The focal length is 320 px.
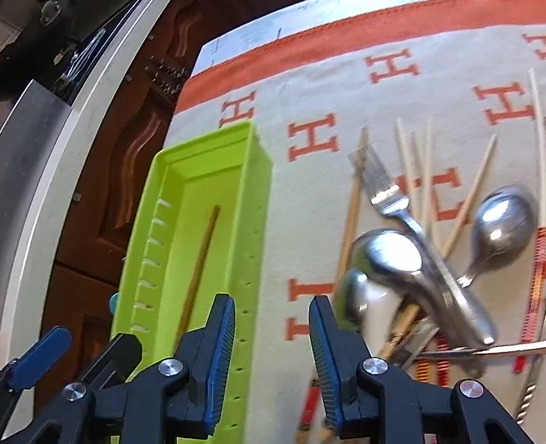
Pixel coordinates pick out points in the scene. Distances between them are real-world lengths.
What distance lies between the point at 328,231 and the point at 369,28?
0.249 meters

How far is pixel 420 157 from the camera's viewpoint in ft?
0.722

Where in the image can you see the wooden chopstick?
(200, 256)

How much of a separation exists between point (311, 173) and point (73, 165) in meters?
0.310

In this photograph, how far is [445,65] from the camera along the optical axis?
24.1 centimetres

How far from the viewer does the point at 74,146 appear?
364 millimetres

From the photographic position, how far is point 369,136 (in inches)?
9.88

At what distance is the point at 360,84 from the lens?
278 mm

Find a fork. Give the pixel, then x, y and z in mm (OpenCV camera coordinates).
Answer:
(388, 193), at (83, -21, 222)

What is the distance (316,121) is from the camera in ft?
0.932

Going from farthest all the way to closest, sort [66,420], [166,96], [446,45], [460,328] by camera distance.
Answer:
[166,96]
[446,45]
[460,328]
[66,420]

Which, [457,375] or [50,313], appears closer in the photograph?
[457,375]

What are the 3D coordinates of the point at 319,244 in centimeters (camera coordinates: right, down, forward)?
(3.4, 1.6, 23.4)

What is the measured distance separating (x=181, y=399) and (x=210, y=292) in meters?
0.195

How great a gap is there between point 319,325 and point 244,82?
340 mm

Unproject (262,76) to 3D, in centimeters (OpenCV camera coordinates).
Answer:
(-1.2, -17.2, 35.6)

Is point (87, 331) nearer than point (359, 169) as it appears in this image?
No

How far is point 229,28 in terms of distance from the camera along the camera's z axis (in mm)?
826

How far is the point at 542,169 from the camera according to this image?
6.59 inches
